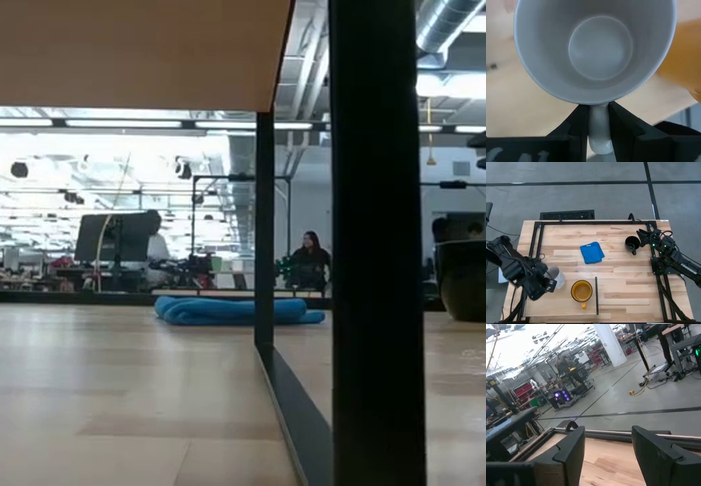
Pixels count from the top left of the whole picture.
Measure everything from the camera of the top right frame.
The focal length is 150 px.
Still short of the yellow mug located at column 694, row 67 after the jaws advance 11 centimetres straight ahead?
No.
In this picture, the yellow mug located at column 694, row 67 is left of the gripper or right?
right
